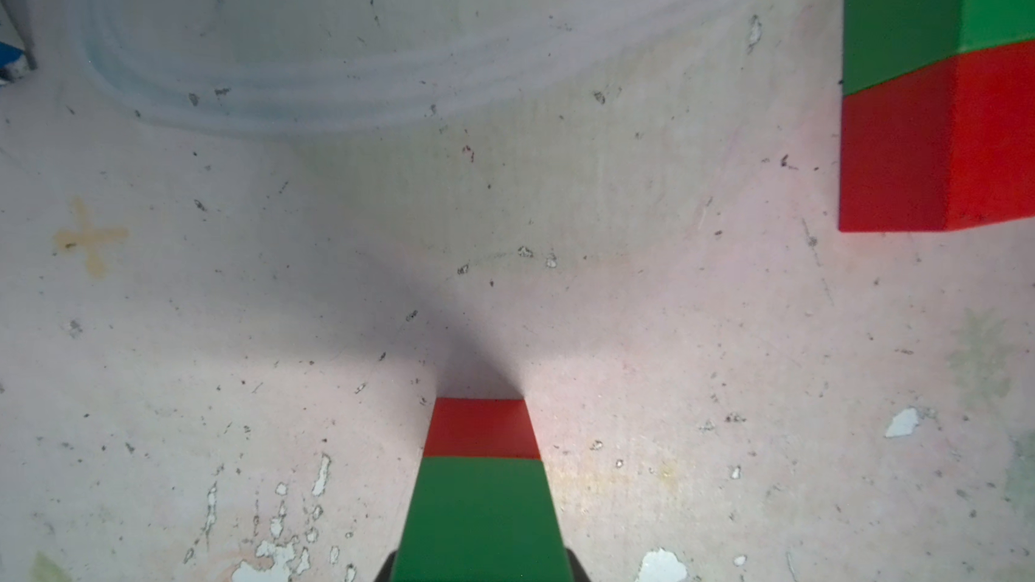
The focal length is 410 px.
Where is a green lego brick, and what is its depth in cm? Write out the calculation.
Position in the image: (482, 532)
Endpoints: (396, 559), (568, 559)
Size in pixels = 568 − 396 = 172 px
Actual size ≈ 3.0 cm
Distance from the camera = focal length × actual size / size in pixels = 410 × 3.0 / 172 = 7.2 cm
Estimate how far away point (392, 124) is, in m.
0.12
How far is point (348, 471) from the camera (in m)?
0.15
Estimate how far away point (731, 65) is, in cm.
12.1
